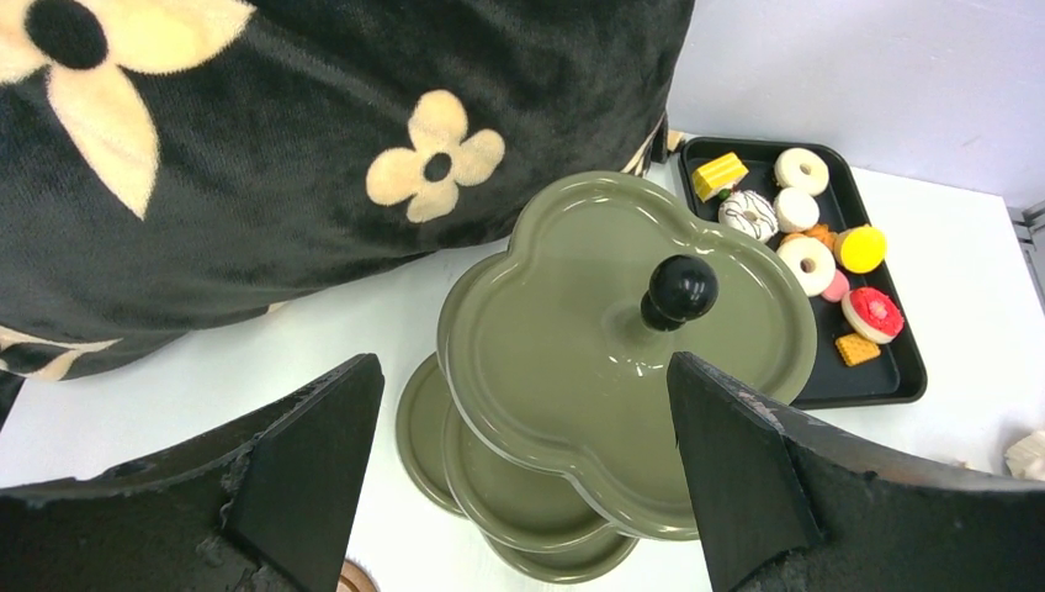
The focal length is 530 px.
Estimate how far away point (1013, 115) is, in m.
0.630
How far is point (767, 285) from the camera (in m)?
0.314
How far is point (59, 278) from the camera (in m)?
0.315
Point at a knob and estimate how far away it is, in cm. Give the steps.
Pixel: (680, 296)
Edge pixels: (640, 310), (713, 271)
Apparent size = √((713 − 640)² + (310 − 271)²) = 83 px
Real size ≈ 3.8 cm
Depth = focal length × real size ÷ apparent size = 530 × 3.8 ÷ 83 = 24.3 cm
